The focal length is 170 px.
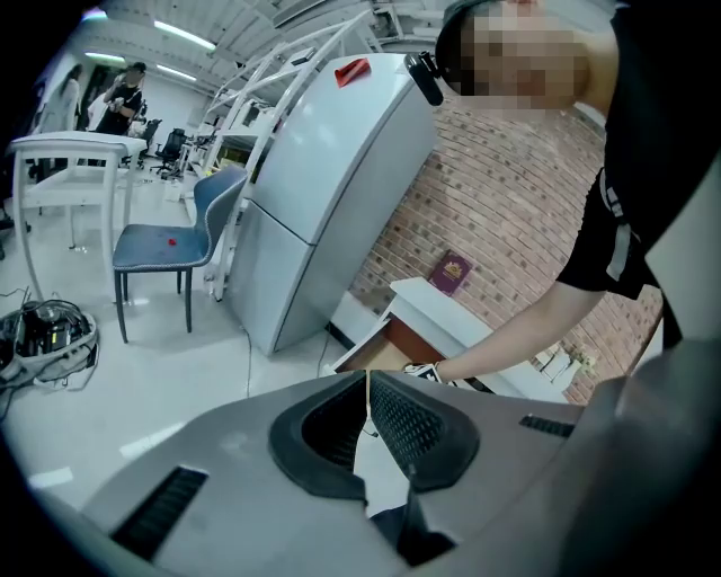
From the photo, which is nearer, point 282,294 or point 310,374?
point 282,294

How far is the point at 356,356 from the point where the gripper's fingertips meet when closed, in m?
0.406

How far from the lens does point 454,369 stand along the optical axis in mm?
329

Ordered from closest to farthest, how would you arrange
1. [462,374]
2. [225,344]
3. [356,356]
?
[462,374] < [356,356] < [225,344]

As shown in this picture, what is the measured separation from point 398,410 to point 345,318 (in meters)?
1.154

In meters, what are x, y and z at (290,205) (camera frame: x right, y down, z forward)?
(-0.281, -0.307, 0.582)

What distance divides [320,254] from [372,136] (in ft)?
1.520

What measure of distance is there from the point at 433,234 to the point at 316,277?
69.2 cm

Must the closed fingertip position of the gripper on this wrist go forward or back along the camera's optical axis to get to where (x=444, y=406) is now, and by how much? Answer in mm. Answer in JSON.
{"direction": "back", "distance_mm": 55}

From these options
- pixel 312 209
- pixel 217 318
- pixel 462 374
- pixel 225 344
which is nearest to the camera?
pixel 462 374

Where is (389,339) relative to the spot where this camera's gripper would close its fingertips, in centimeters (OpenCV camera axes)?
(8.5, 14.5, 50.4)

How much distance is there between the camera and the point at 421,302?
0.489m

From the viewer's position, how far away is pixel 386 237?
1.048 m

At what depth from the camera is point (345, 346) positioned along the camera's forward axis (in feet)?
3.952

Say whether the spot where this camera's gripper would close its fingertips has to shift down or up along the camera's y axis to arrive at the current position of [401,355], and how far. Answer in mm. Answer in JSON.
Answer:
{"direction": "down", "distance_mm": 199}

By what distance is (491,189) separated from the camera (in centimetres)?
74.8

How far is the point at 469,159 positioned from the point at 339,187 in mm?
859

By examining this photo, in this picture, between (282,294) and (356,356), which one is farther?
(282,294)

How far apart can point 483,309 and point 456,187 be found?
0.714 metres

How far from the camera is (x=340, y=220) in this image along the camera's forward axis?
0.631 m

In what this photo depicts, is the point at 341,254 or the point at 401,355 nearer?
the point at 401,355

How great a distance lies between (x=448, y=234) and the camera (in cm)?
88.9

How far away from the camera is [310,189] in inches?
21.13

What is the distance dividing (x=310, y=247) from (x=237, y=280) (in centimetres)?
57.1

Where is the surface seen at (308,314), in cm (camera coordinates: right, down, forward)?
(-30.8, 15.7, 90.3)

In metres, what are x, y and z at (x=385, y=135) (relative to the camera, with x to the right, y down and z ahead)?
(0.078, -0.542, 0.492)

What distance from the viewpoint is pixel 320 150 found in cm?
50.1
